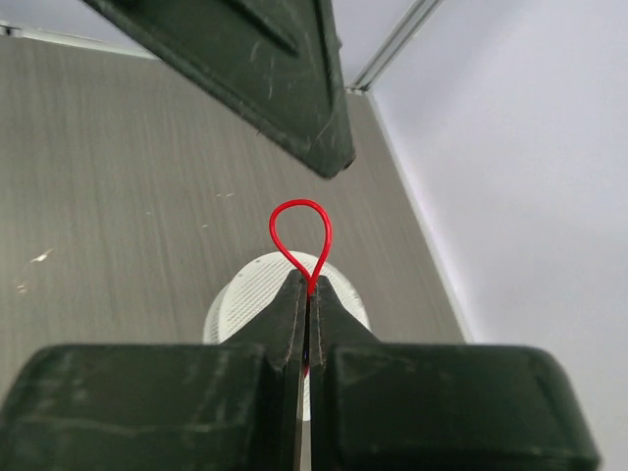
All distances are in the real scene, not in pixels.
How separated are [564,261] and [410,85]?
1.455 feet

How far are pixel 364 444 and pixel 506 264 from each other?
2.264 ft

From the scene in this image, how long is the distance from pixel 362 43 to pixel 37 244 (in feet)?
2.215

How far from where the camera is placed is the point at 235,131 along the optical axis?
24.30 inches

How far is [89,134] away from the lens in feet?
1.629

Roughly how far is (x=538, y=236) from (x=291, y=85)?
0.607 meters

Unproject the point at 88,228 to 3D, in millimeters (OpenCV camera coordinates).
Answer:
(-267, -8, 450)

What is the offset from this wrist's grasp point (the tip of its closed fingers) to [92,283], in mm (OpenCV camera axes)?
(-247, 36, 278)

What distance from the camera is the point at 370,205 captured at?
2.285 ft

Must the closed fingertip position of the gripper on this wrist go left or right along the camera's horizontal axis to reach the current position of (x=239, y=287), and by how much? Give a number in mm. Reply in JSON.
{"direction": "left", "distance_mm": 83}

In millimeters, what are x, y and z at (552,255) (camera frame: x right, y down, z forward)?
(362, 31, 580)

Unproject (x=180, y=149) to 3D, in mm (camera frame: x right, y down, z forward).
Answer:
(-196, -124, 553)

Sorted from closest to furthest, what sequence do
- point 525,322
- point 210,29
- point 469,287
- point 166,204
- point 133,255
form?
point 210,29, point 133,255, point 166,204, point 525,322, point 469,287

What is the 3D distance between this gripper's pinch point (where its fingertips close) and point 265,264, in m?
0.323

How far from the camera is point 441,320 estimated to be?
66.2cm

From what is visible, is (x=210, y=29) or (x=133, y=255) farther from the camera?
(x=133, y=255)

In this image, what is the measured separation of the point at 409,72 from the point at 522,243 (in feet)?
1.346

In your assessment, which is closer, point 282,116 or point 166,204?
point 282,116

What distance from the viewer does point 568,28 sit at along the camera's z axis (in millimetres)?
542

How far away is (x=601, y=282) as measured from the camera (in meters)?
0.529

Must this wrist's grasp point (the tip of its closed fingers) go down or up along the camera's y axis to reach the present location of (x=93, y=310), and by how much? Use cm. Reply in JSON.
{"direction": "down", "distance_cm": 6.5}

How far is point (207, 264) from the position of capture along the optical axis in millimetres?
502

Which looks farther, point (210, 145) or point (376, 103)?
point (376, 103)

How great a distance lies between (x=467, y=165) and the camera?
27.17 inches

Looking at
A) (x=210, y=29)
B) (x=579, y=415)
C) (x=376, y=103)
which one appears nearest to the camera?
(x=579, y=415)

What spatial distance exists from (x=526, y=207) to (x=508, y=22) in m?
0.299

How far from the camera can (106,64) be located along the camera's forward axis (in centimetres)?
55.3
